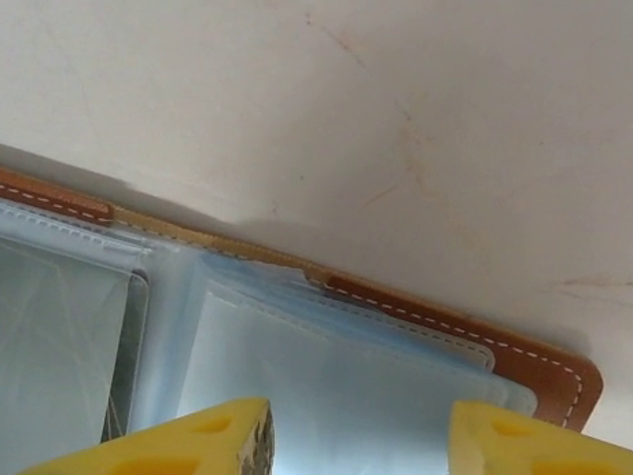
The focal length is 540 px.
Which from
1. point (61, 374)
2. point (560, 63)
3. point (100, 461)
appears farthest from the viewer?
point (61, 374)

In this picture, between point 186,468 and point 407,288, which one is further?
point 407,288

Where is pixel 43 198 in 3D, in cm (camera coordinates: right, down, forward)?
(-5.4, -0.8, 11.0)

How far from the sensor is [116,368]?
0.11 meters

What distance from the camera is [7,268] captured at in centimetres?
10.8

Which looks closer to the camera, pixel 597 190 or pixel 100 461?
pixel 100 461

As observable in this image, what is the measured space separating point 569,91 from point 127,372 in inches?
3.92

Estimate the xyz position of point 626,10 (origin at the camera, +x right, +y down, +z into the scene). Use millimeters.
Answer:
(53, -39, 88)

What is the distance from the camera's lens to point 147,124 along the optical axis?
0.10 metres

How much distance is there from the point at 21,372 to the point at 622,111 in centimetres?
12.8

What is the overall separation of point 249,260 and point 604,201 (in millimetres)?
69

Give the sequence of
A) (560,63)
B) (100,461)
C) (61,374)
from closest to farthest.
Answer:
(100,461), (560,63), (61,374)

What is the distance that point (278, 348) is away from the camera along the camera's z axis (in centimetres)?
10.1

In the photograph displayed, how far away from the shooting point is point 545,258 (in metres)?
0.10

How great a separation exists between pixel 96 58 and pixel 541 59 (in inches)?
3.20

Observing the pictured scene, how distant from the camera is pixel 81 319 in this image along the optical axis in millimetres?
108

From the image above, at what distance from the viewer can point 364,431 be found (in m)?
0.10

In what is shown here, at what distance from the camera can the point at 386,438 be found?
0.333ft

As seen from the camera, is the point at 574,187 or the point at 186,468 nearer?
the point at 186,468

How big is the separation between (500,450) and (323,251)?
0.05 meters

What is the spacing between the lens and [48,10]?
0.331 feet

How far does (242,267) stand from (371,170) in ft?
0.10

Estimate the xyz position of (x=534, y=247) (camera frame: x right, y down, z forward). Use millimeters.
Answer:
(42, 2, 102)
